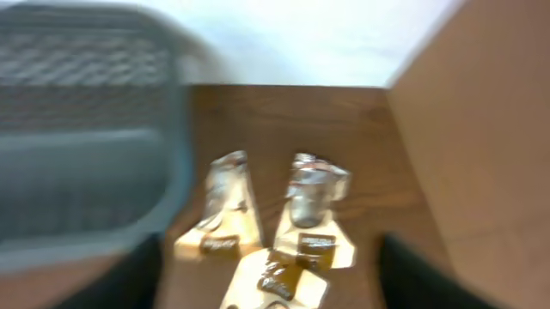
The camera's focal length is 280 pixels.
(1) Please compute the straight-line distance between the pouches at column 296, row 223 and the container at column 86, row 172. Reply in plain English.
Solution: Straight-line distance, the pouches at column 296, row 223 to the container at column 86, row 172: 40.9 cm.
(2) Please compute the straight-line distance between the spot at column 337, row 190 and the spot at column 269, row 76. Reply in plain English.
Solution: Straight-line distance, the spot at column 337, row 190 to the spot at column 269, row 76: 32.1 cm.
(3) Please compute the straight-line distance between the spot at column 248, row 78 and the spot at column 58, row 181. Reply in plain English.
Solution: Straight-line distance, the spot at column 248, row 78 to the spot at column 58, row 181: 44.3 cm.
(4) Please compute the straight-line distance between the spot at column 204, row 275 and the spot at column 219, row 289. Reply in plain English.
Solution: Straight-line distance, the spot at column 204, row 275 to the spot at column 219, row 289: 3.5 cm.
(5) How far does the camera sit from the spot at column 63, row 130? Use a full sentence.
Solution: The spot at column 63, row 130 lies at roughly 53.4 cm from the camera.
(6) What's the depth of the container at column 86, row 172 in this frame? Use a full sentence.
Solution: The camera is separated from the container at column 86, row 172 by 51.5 cm.
